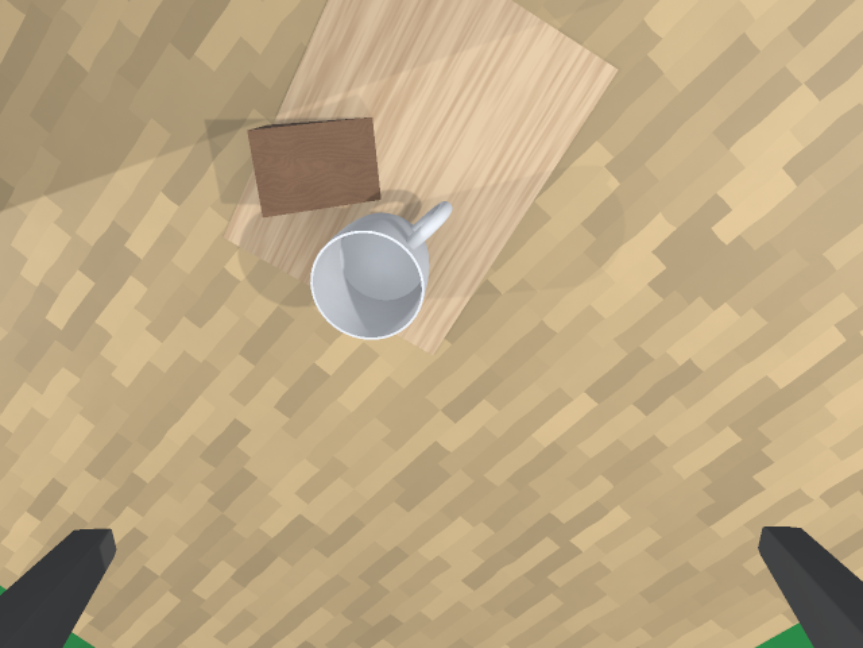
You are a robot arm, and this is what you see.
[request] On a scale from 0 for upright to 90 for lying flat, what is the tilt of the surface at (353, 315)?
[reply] 2°
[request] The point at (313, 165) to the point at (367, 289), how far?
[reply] 11 centimeters
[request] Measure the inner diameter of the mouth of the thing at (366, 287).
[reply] 8 centimeters
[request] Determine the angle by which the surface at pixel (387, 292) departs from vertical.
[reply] 88°
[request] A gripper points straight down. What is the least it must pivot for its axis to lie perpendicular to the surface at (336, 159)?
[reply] 28°
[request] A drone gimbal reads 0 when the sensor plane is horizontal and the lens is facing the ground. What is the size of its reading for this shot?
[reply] 23°
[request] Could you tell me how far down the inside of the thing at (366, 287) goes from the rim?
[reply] 7 centimeters
